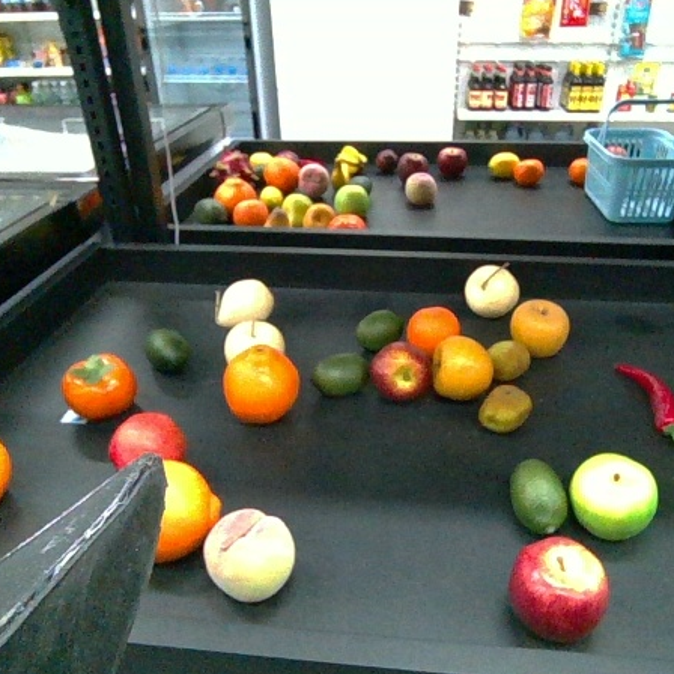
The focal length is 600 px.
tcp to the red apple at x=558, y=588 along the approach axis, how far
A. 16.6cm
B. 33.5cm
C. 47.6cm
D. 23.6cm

D.

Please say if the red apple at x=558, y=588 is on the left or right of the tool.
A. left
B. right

B.

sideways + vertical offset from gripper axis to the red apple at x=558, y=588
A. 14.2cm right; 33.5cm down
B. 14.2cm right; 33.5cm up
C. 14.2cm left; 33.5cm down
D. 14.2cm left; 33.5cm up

A.

